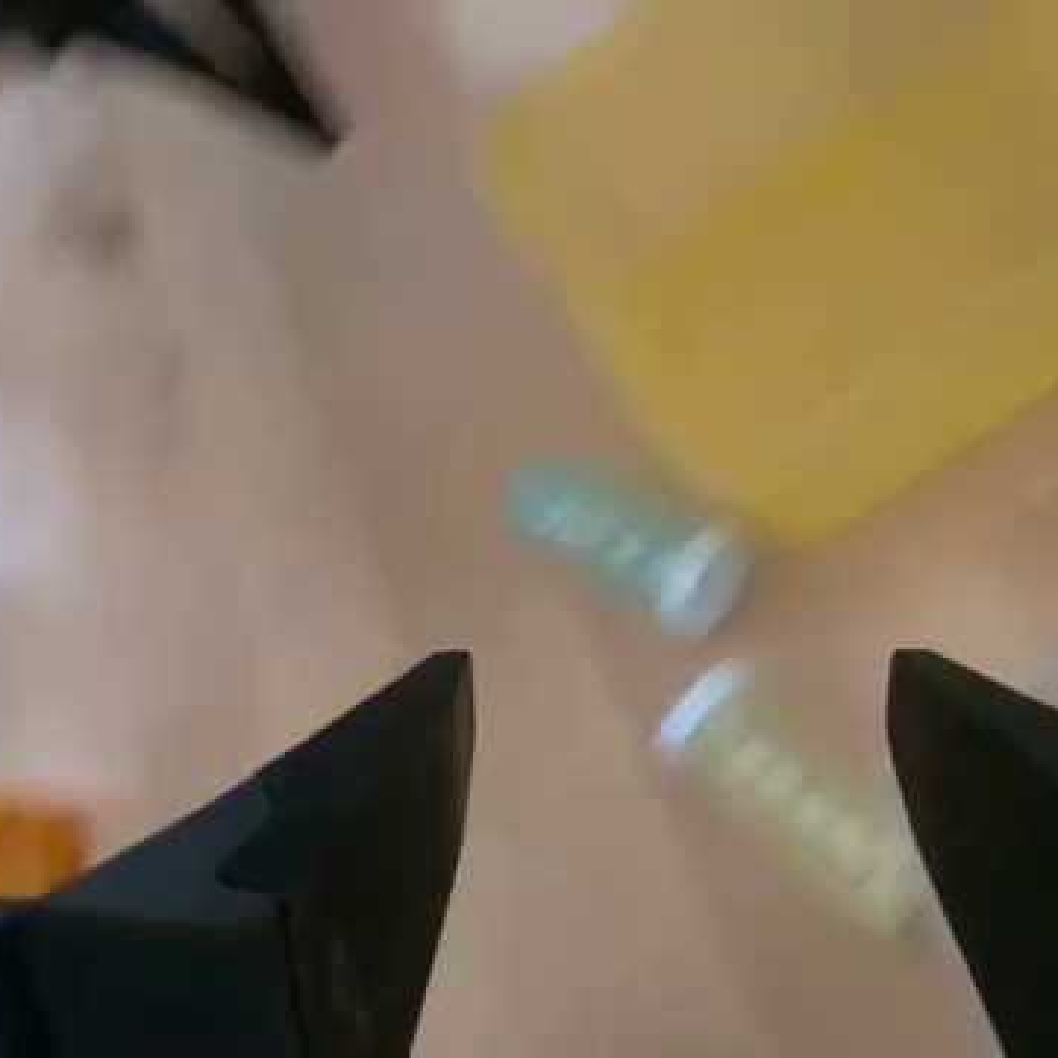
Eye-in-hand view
Tell me the width of the slim teal vial at <621, 545> in the real world. (Unit: inches)
=> approx. 1.0 inches
how far away is the slim teal vial at <621, 545> from the camera in this shot
(Unit: inches)
=> approx. 9.5 inches
